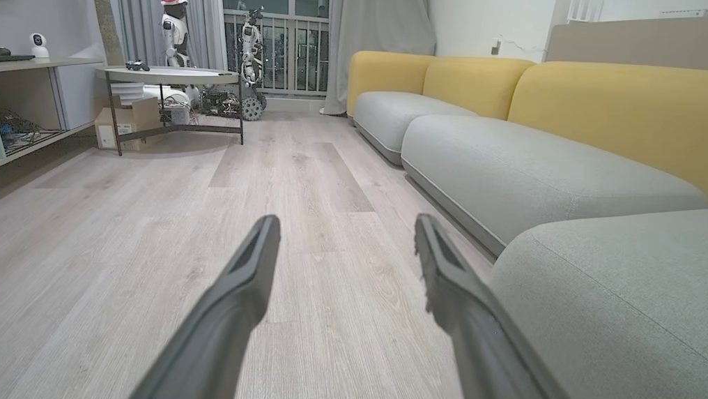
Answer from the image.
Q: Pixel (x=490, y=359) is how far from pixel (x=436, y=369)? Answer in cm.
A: They're about 76.0 cm apart.
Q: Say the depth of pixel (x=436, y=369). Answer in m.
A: Around 0.736 m.
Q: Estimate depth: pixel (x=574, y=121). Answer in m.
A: Around 1.451 m.
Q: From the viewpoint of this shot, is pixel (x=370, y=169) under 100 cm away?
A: No.
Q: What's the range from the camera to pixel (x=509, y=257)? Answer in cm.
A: The camera is 64.2 cm from pixel (x=509, y=257).
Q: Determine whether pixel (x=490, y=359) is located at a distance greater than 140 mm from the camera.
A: No.
